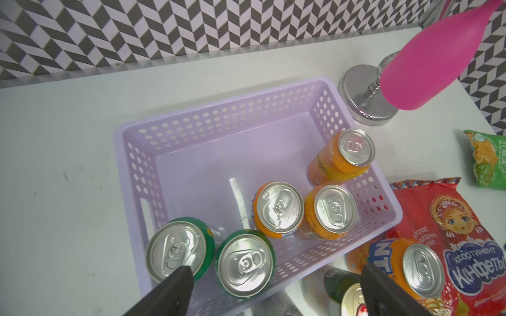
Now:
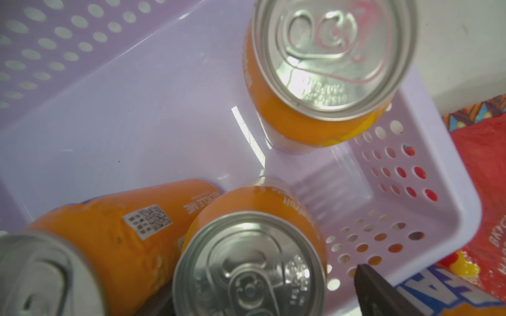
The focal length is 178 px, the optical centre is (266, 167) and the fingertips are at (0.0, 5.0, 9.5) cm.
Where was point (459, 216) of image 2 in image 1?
[395, 214]
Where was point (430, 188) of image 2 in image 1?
[385, 204]
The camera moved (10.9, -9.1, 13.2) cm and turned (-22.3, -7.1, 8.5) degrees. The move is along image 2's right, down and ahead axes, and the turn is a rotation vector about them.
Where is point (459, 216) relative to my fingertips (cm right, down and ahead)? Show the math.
Match in image 1: (395, 214)
Lens distortion: small, but non-square pixels can throw off triangulation
Depth ~ 10.0 cm
Right of the camera ~ 10.9 cm
Down from the camera ~ 2.5 cm
From the fingertips = (right, down, depth) - fingertips = (10.9, 2.5, 10.0) - (0.0, 5.0, 9.5) = (10.9, -2.5, 0.5) cm
Between the fingers? no
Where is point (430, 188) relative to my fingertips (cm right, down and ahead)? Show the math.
Match in image 1: (385, 204)
Lens distortion: small
Corrected for the turn = (385, 204) rotated by (22.3, 7.1, -8.5) degrees = (422, 112)
Disparity in y = 112 - 188 = -76 px
Pixels from centre = 112 - 167 = -55 px
Depth = (focal length * move down - pixels from centre * move ahead) / disparity = (178 * (-9.1) - (-55) * 13.2) / (-76) = (-1619.8 - (-726)) / (-76) = -893.8 / (-76) = 11.8 cm
Right of the camera = (x - centre x) * depth / focal length = (430 - 266) * 11.8 / 178 = 10.9 cm
Down from the camera = (y - centre y) * depth / focal length = (188 - 167) * 11.8 / 178 = 1.4 cm
From the fingertips = (right, down, depth) - fingertips = (10.9, 1.4, 11.8) - (0.0, 5.0, 9.5) = (10.9, -3.6, 2.3) cm
Between the fingers? no
